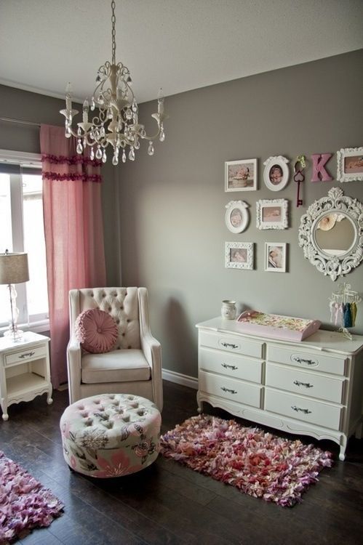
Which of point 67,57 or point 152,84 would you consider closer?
point 67,57

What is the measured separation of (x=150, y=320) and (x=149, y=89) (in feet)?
7.19

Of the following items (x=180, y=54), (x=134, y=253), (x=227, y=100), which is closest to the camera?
(x=180, y=54)

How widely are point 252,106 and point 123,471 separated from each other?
111 inches

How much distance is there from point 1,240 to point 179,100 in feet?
6.58

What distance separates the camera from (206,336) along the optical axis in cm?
332

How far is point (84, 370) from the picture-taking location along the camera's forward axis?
3.16 m

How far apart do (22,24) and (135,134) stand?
1.06 meters

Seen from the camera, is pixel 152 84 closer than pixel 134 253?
Yes

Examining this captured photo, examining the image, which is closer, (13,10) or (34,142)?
(13,10)

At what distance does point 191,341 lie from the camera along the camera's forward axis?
3.96 m

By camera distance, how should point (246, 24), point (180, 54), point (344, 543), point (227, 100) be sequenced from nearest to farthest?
1. point (344, 543)
2. point (246, 24)
3. point (180, 54)
4. point (227, 100)

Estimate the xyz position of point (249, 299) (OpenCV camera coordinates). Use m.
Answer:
(0.58, 0.23, 3.55)

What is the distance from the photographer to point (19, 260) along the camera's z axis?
337cm

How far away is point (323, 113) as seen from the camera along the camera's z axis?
301 cm

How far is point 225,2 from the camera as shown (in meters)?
2.20

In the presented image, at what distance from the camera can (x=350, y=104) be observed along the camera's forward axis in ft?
9.46

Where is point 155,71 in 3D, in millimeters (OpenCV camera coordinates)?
(-200, -1538, 3207)

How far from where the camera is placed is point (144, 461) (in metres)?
2.48

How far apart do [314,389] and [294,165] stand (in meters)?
1.64

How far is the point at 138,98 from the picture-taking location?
13.1 feet

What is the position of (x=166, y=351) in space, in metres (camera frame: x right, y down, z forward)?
(-0.15, 0.79, 4.18)

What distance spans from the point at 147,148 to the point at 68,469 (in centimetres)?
291
